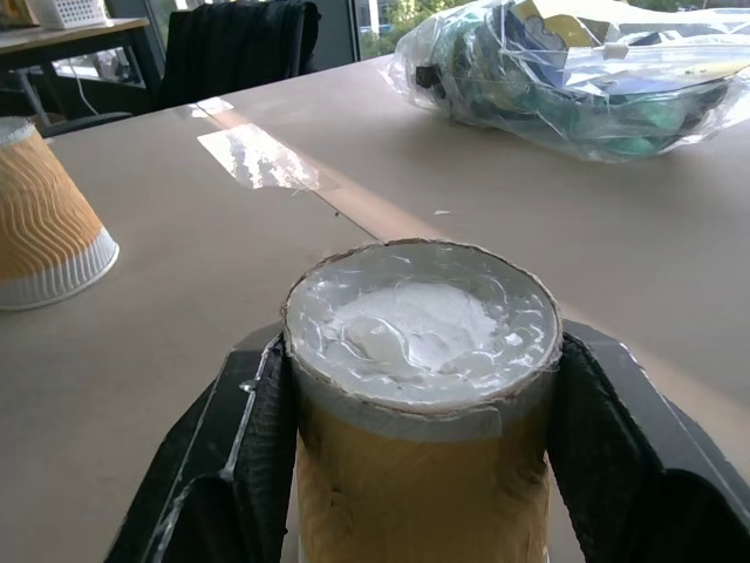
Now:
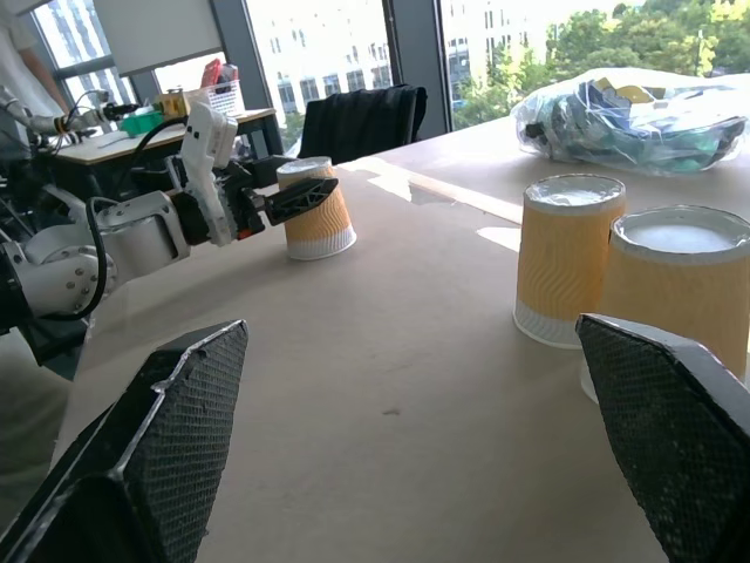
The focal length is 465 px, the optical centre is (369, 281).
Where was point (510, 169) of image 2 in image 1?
[395, 131]
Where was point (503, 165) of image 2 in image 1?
[387, 125]
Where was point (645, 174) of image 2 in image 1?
[577, 156]
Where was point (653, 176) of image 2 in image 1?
[588, 161]
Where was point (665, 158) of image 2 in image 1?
[607, 137]
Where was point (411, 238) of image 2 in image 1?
[207, 264]
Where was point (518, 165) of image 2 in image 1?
[407, 126]
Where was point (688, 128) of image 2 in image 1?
[645, 91]
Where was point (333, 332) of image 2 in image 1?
out of view
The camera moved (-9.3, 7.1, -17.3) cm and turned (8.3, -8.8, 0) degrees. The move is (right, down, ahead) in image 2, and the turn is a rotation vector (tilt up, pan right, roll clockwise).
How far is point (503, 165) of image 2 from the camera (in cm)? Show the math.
Match in image 1: (387, 125)
Lens distortion: small
Corrected for the turn = (387, 125) rotated by (-8.3, 8.8, 0) degrees = (458, 195)
Disparity in x = 458 − 503 = -45 px
Pixels from centre = 458 − 369 = 89 px
Depth = (focal length × move right − pixels from centre × move ahead) / disparity = (465 × (-9.3) − 89 × (-17.3)) / (-45) = (-4324.5 − (-1539.7)) / (-45) = -2784.8 / (-45) = 61.9 cm
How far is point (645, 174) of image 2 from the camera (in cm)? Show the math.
Match in image 1: (577, 156)
Lens distortion: small
Corrected for the turn = (577, 156) rotated by (-8.3, 8.8, 0) degrees = (662, 219)
Disparity in y = 219 − 174 = 45 px
Pixels from centre = 219 − 281 = -62 px
Depth = (focal length × move down − pixels from centre × move ahead) / disparity = (465 × 7.1 − (-62) × (-17.3)) / 45 = (3301.5 − 1072.6) / 45 = 2228.9 / 45 = 49.5 cm
